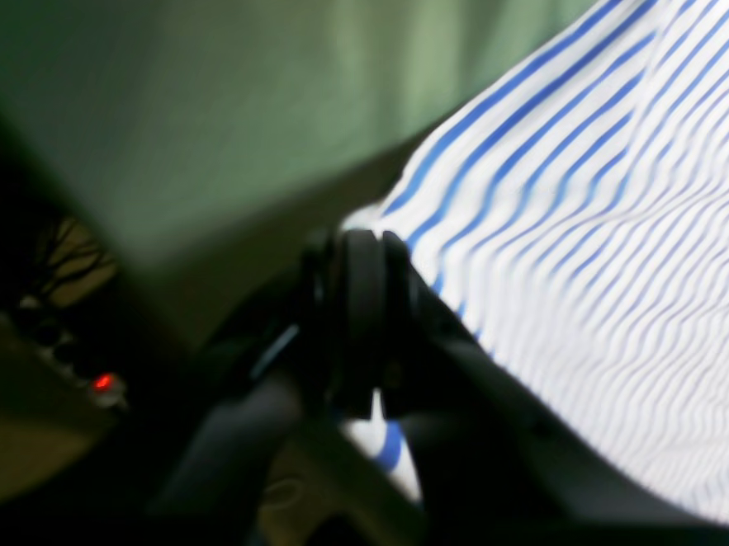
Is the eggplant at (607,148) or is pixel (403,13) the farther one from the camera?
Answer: no eggplant visible
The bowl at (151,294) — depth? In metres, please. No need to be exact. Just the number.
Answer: not in frame
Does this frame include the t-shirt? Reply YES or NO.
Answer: YES
